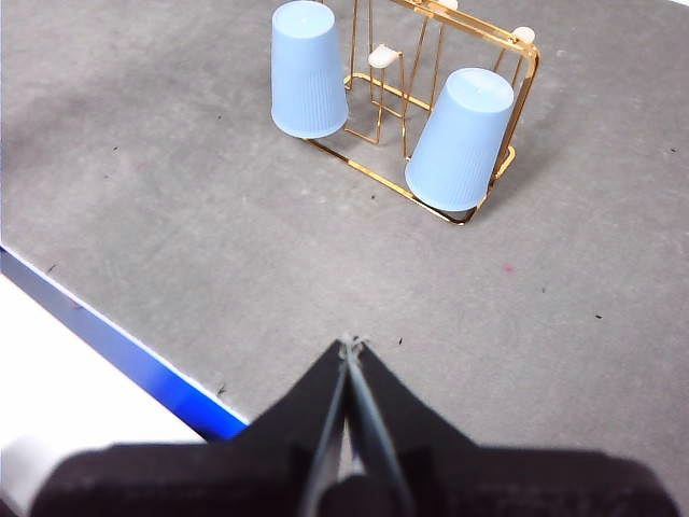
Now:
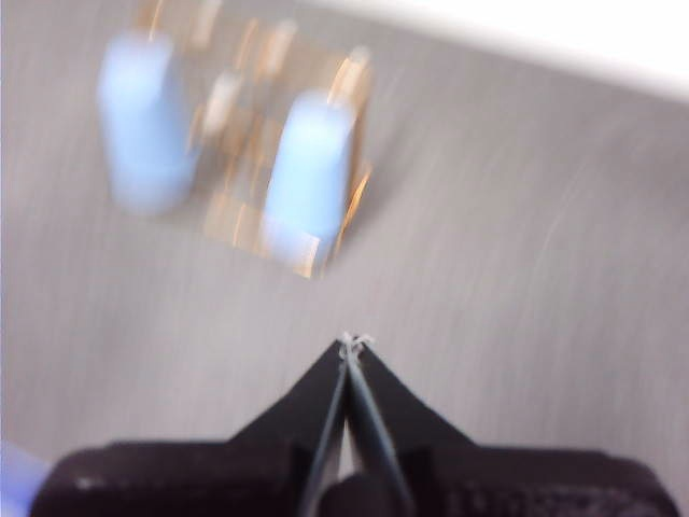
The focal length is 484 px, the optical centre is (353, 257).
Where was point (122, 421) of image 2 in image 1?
[257, 325]
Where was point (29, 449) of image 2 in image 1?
[178, 332]
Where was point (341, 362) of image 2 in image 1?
on the gripper
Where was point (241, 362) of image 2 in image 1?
[369, 294]
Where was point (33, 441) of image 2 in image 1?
[182, 325]
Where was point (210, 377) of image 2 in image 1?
[339, 302]
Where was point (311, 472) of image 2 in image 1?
on the gripper
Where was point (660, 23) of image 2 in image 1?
out of view
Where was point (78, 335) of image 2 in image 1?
[229, 240]
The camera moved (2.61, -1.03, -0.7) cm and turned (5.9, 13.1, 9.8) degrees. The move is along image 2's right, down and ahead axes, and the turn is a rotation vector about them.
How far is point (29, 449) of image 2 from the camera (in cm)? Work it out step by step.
Match in image 1: (178, 332)
Lens distortion: small
Without the rotation = (178, 332) rotated by (-5.9, -13.1, -9.8) degrees = (56, 440)
Parallax in x = 56 - 29 = 27 px
Pixels from centre = 56 - 353 = -297 px
Depth = (focal length * move right - pixels from centre * move ahead) / parallax = (484 * 2.61 - (-297) * (-0.7)) / 27 = (1263.24 - 207.9) / 27 = 1055.34 / 27 = 39.1 cm
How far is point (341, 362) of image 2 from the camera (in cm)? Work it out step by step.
Match in image 1: it moves with the camera, so can't triangulate
Estimated depth ≈ 11.2 cm
